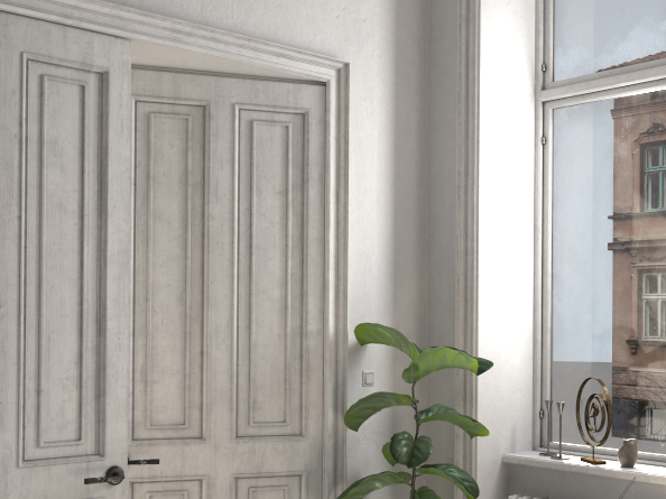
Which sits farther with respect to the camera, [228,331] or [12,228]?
[228,331]

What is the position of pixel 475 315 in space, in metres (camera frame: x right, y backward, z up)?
(0.74, -5.09, -0.34)

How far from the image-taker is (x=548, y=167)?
5412 millimetres

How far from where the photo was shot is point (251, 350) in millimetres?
4783

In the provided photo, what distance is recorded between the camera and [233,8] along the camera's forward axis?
4.62 meters

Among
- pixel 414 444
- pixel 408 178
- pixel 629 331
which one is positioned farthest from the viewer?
pixel 408 178

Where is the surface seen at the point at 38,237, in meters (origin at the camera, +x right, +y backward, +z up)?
(-1.17, -3.98, 0.05)

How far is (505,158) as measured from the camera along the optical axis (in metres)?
5.28

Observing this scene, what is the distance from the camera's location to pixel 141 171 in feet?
15.4

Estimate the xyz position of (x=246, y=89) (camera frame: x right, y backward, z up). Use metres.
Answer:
(-0.42, -4.86, 0.77)

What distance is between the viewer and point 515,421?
5250 mm

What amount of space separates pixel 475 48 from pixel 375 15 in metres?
0.55

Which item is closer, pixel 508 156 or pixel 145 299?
pixel 145 299

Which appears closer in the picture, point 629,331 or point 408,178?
point 629,331

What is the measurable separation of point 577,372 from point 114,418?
2455 millimetres

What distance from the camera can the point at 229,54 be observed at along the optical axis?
15.0 feet

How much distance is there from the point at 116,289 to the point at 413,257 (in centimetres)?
176

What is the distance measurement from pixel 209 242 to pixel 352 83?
111 centimetres

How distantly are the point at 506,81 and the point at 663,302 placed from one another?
56.0 inches

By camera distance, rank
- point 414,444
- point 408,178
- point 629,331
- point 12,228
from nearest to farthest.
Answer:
1. point 12,228
2. point 414,444
3. point 629,331
4. point 408,178

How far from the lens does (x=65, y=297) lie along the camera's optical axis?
4037 millimetres

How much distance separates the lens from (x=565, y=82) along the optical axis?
211 inches

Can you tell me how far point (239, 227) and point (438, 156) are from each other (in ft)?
4.00
